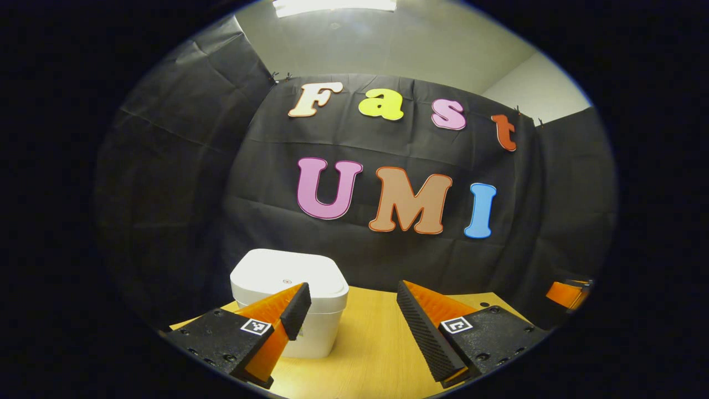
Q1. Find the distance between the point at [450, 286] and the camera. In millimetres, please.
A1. 665

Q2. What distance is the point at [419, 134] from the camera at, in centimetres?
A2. 71.3

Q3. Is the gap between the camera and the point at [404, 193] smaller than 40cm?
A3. nope

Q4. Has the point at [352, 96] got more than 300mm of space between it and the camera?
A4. yep

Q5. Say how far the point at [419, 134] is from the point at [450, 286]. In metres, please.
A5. 0.838

